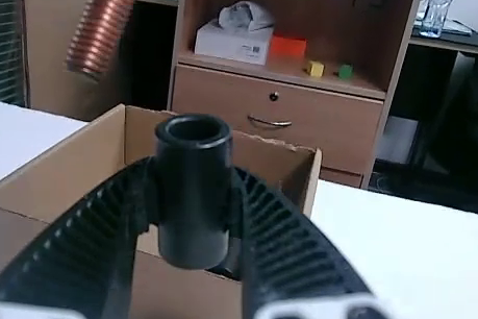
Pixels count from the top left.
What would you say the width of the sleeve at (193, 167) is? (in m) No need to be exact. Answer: I'd put it at 0.02 m.
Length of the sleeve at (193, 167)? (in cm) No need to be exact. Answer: About 4 cm.
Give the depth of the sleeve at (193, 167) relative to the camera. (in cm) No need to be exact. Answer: It's 12 cm away.
